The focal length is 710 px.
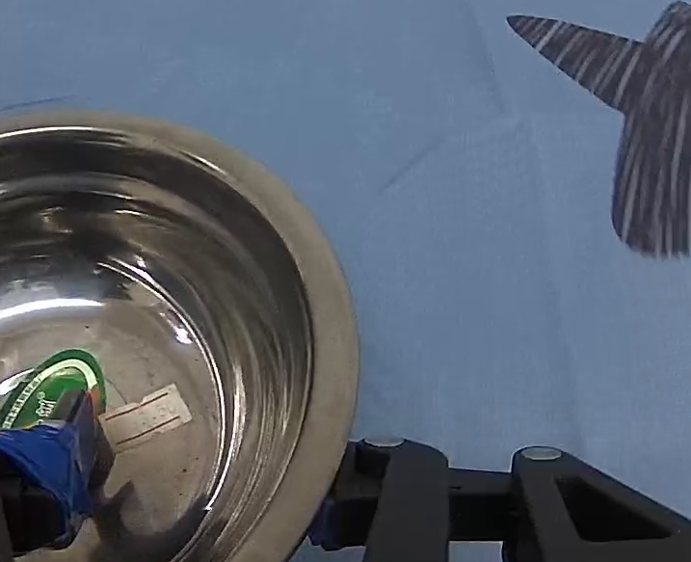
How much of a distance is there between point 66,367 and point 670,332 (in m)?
0.186

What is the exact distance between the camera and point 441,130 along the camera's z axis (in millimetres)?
285

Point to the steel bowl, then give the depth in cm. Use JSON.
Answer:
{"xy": [39, 280], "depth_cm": 16.5}

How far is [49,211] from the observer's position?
16.1 cm

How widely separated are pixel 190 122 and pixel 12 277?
136mm

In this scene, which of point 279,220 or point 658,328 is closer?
point 279,220

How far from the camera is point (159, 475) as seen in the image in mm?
144

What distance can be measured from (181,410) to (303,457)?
5.4 cm

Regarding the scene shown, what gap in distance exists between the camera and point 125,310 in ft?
0.543

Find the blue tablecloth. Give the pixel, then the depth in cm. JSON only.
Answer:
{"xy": [435, 106], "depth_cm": 29.5}

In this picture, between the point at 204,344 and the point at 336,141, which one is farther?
the point at 336,141

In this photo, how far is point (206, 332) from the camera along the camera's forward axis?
15.7 cm

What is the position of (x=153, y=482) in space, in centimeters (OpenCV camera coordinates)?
(-3.9, 4.3, 14.3)

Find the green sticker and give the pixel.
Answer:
(54, 381)

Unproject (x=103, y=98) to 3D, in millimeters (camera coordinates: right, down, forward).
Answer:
(-103, -79, 291)

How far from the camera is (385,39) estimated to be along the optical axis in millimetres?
328

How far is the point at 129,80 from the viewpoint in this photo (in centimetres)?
30.0

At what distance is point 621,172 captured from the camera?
0.273m

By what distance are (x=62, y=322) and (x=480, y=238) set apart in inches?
5.66
